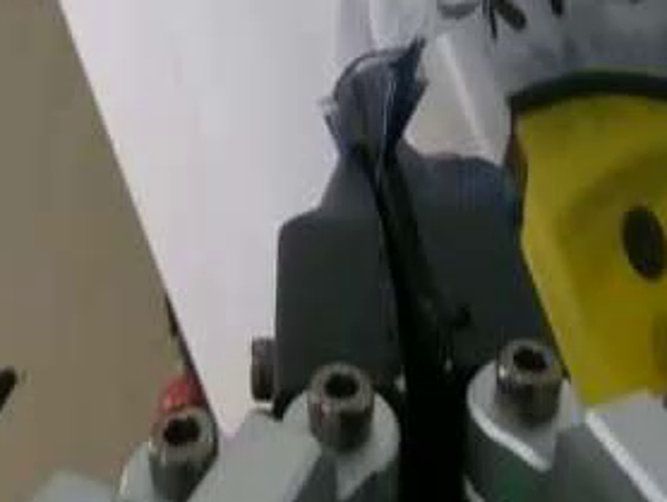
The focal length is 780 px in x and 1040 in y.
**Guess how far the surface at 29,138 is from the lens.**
222.2 centimeters

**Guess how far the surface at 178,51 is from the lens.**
69.4 centimeters

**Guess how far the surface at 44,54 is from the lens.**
225.6 centimeters

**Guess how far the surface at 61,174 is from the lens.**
224.0 centimeters

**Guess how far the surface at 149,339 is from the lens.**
227.1 centimeters

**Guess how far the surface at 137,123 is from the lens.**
85.4 centimeters

